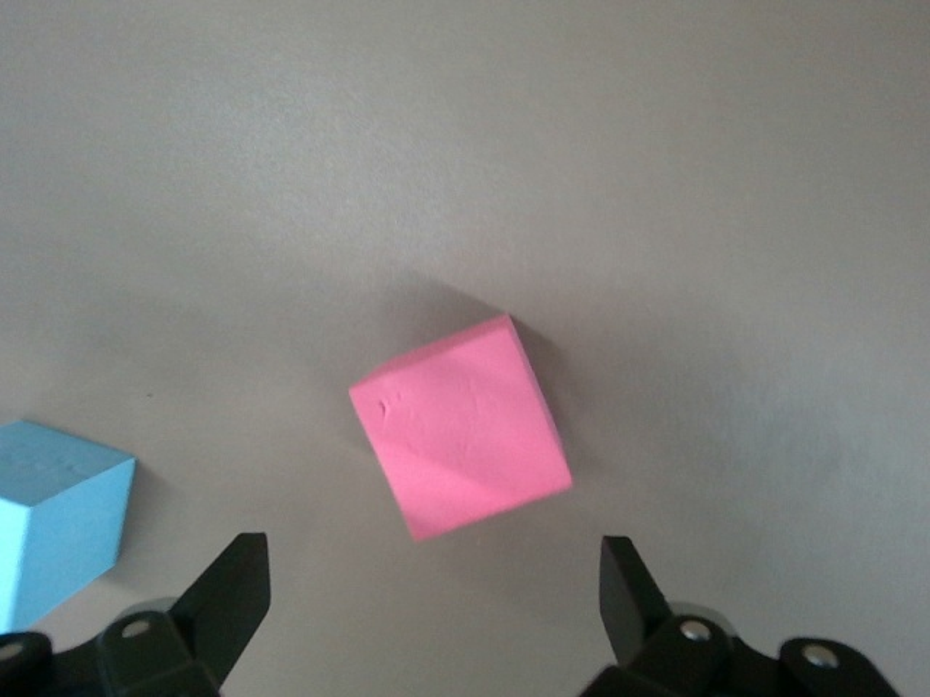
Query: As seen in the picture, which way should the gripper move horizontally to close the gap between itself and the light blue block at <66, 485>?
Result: Left
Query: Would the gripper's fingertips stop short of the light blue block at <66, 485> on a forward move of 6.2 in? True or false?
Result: False
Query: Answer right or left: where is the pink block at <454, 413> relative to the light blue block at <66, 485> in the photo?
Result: Right
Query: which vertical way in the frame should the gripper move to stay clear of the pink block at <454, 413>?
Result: Down
